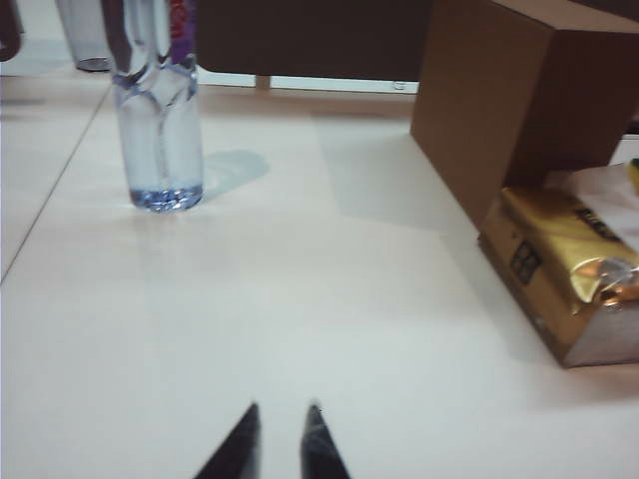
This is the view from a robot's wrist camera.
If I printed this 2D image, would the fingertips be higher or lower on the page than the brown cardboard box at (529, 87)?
lower
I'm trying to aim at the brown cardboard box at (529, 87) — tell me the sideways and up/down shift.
152 mm to the right; 17 mm up
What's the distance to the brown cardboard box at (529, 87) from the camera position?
330 mm
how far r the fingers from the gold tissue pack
256 mm
